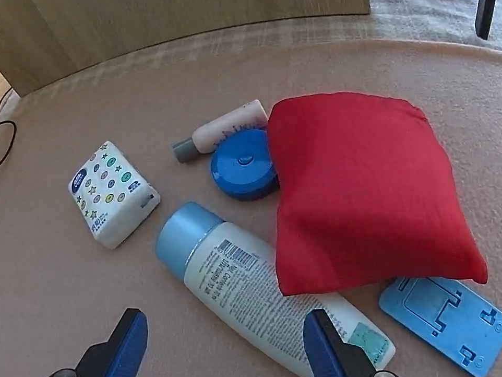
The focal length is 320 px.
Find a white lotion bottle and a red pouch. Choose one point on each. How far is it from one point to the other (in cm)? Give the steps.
White lotion bottle: pixel (249, 115), depth ≈ 20.7 cm
Red pouch: pixel (368, 207), depth ≈ 12.3 cm
Gap in the image plane ≈ 8.0 cm
Depth gap = 20.7 - 12.3 = 8.4 cm
Distance = sqrt(gap in the image plane^2 + depth gap^2) = sqrt(8.0^2 + 8.4^2) = 11.6 cm
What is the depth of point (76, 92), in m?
0.358
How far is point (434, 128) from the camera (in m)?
0.171
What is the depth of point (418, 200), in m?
0.120
